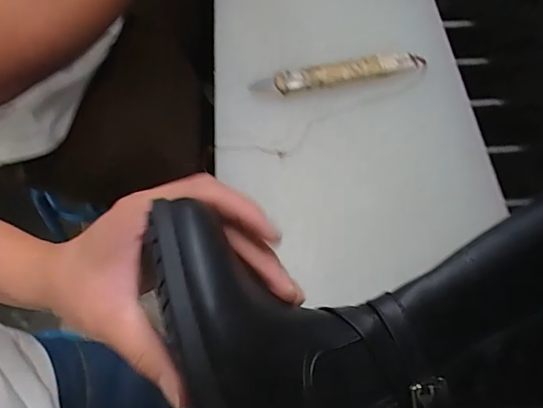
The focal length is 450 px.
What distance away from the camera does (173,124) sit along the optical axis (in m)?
0.614

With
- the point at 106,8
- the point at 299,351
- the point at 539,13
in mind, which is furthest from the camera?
the point at 539,13

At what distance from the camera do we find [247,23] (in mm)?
676

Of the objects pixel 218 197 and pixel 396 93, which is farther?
pixel 396 93

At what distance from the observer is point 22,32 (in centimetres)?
41.8

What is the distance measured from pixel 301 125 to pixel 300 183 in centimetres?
5.3

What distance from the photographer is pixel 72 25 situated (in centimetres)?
44.9

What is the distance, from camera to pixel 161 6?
2.046 ft

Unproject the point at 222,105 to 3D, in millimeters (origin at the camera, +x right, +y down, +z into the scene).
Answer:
(-47, -94, 424)

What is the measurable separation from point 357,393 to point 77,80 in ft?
1.683

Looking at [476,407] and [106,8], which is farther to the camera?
[106,8]

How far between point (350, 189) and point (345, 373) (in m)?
0.196

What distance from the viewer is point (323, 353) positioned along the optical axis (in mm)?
234

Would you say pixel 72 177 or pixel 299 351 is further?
pixel 72 177

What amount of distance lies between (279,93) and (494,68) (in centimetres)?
35.8

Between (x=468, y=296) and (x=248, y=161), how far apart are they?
210 millimetres

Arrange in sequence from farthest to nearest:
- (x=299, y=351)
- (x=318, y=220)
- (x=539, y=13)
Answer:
(x=539, y=13) → (x=318, y=220) → (x=299, y=351)

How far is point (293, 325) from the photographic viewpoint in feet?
0.798

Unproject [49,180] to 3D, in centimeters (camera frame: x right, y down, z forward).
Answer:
(-32.5, -3.4, 65.4)

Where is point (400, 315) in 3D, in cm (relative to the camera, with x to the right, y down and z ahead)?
(7.4, 6.4, 25.7)

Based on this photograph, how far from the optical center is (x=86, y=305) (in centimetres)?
25.5

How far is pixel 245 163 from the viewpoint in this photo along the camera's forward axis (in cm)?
39.4

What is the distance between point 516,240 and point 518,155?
9.19 inches
